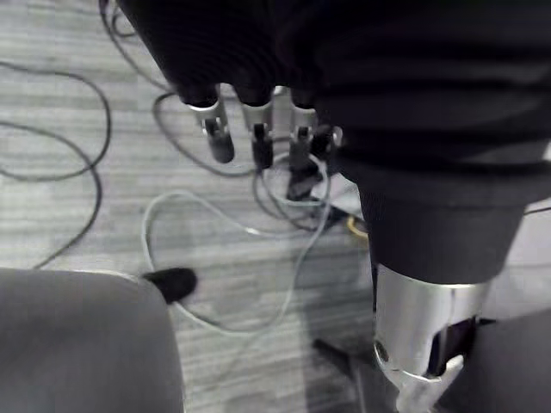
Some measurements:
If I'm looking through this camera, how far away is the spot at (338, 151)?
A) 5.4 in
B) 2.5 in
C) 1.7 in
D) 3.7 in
B
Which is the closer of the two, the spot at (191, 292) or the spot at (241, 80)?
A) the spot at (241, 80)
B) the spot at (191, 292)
A
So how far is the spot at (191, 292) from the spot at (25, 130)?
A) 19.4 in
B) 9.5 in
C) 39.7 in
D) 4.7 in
A
